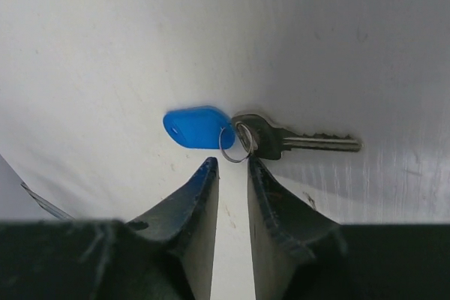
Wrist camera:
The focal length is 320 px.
<question>Going sideways from the left border of the picture to the key at <274, 139>, would the path cross the blue tag at <194, 125>'s horizontal position?</question>
<answer>yes</answer>
<question>Name the side of the blue tag at <194, 125> where the key at <274, 139> is, left or right.</question>
<answer>right</answer>
